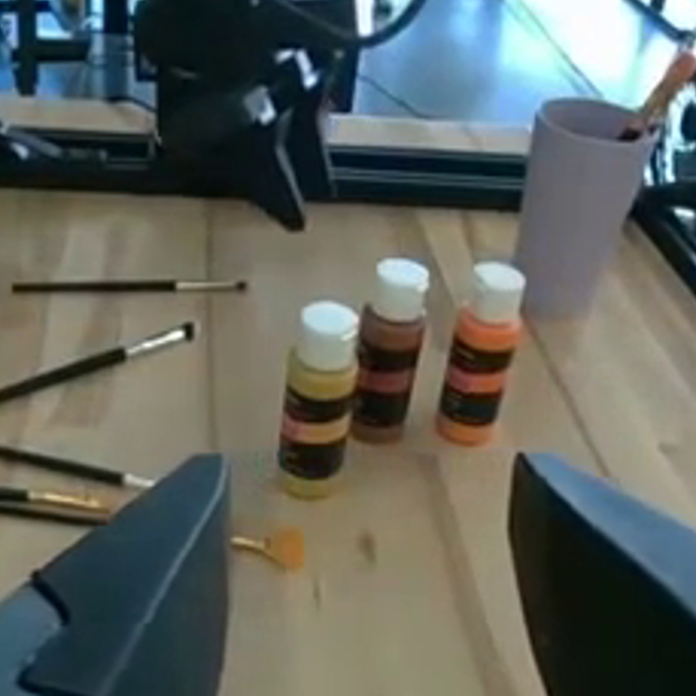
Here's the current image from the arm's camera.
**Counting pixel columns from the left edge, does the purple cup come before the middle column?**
no

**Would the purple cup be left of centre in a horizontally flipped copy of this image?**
yes

